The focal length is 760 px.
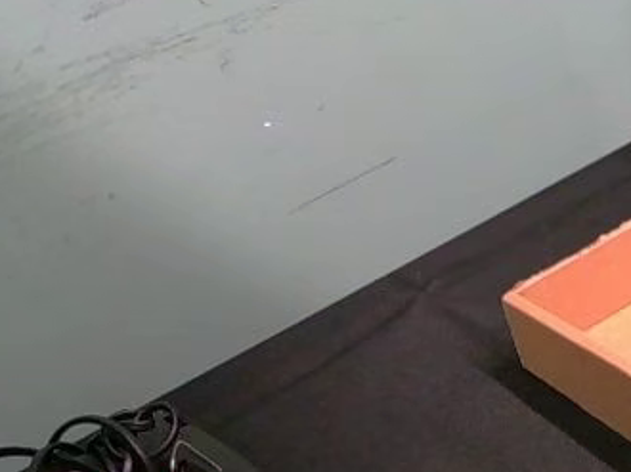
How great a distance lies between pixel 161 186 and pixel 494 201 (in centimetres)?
35.9

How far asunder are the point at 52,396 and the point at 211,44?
35.9 cm

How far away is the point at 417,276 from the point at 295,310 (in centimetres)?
33.1

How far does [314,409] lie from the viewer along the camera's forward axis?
1.224ft

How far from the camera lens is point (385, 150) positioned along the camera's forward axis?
0.750m

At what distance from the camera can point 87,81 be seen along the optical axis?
62.5cm

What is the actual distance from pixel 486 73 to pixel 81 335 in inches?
18.56

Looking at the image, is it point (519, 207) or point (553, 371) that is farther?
point (519, 207)

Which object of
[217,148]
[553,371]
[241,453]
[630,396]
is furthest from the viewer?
[217,148]

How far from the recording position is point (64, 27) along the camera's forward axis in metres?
0.606

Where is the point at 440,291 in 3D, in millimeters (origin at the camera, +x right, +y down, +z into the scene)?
(69, 31, 429)

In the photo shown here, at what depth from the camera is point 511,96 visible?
2.581ft

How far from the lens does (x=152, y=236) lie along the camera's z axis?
0.685 meters

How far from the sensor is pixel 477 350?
0.375 metres

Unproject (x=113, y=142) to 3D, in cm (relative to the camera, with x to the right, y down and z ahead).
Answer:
(-17.7, -8.2, 64.8)

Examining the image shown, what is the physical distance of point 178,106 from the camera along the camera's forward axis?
0.660 m

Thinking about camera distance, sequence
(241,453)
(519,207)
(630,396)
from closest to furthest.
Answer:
(630,396) < (241,453) < (519,207)

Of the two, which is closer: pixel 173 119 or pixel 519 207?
pixel 519 207

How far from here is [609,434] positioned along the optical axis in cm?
30.5

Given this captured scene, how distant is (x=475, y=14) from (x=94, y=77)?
36.9cm

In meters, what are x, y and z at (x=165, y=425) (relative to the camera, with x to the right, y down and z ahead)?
(-0.069, 0.086, 0.339)

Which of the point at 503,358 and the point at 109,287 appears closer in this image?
the point at 503,358
